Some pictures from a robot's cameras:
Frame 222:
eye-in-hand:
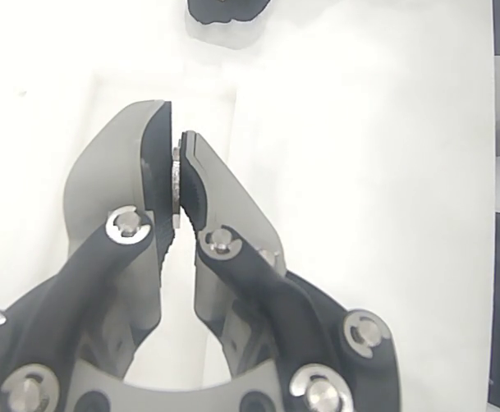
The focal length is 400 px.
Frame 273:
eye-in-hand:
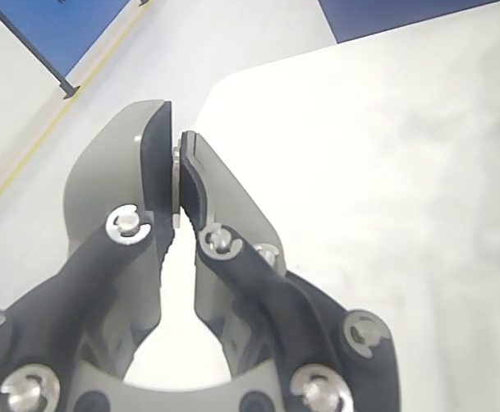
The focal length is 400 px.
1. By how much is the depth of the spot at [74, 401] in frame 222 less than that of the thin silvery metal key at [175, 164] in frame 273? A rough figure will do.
56 millimetres.
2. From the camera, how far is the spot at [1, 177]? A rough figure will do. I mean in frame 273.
Approximately 2975 millimetres.
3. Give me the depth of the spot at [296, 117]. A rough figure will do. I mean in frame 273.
Approximately 609 millimetres.
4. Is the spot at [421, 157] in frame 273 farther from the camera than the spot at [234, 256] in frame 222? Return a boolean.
True
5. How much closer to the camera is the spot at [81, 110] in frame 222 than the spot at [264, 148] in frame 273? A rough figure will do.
270 millimetres.
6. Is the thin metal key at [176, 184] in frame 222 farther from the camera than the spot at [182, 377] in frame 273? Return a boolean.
False
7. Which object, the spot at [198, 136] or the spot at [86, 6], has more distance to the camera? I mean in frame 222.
The spot at [86, 6].
